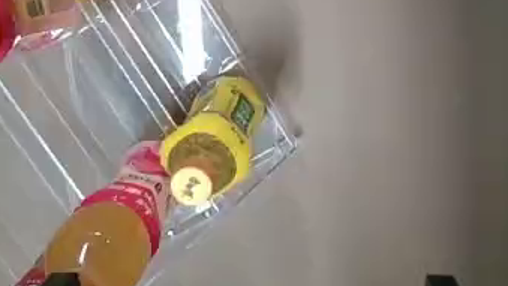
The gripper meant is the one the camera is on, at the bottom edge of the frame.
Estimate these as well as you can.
The TCP must translate sideways to align with the bottle seen at column 206, row 154, by 5 cm to the left.
Ignoring sideways offset, the bottle seen at column 206, row 154 is ahead of the fingertips along the tool axis by 25 cm.
